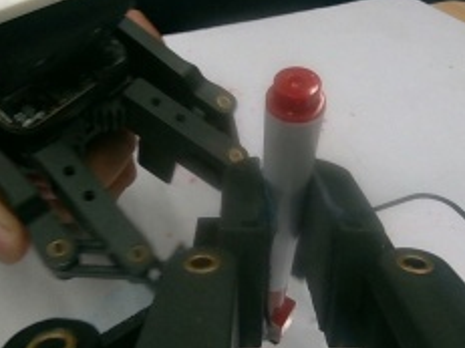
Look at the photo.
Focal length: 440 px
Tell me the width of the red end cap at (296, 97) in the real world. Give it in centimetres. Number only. 1.0
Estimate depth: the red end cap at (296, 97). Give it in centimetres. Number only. 7.9
